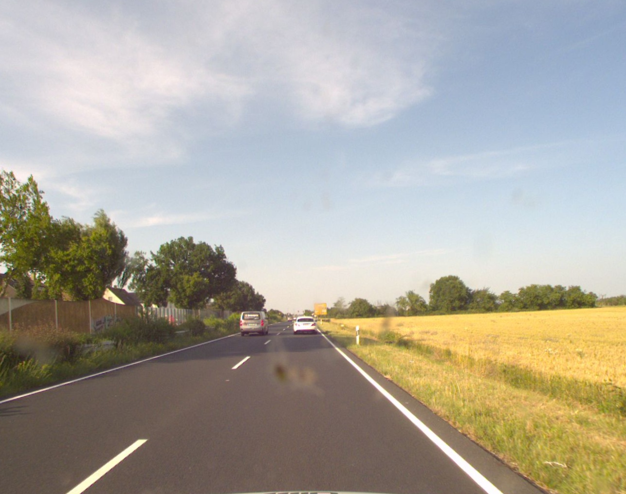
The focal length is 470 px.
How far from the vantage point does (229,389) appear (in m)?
9.61

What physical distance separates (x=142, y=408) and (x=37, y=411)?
5.73ft

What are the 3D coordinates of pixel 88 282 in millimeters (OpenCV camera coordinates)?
(-23270, 3673, 47676)

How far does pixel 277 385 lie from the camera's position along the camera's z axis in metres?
10.1

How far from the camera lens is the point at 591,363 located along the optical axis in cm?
1528

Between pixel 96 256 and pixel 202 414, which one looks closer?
pixel 202 414

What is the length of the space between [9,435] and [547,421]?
7.45 metres

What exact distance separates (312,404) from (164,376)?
571 cm

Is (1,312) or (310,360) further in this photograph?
(1,312)

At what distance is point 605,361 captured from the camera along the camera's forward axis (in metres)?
16.1

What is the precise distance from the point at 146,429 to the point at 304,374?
618 centimetres

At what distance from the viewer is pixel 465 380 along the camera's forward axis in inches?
422

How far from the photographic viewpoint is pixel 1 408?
7772mm

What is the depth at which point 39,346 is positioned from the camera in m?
12.0

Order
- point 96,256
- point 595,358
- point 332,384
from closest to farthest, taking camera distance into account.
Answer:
point 332,384 → point 595,358 → point 96,256

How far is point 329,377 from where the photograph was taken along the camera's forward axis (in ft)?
37.7

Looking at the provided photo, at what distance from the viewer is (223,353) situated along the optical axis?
768 inches

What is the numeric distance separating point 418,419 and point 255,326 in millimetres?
28114

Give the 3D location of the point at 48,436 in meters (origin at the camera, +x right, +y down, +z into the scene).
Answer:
(-3.49, 2.45, 5.78)

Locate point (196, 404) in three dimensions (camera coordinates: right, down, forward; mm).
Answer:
(-2057, 2724, 7874)

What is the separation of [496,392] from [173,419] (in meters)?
6.19

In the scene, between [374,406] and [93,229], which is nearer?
[374,406]

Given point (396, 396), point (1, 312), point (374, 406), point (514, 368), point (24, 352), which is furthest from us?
point (1, 312)
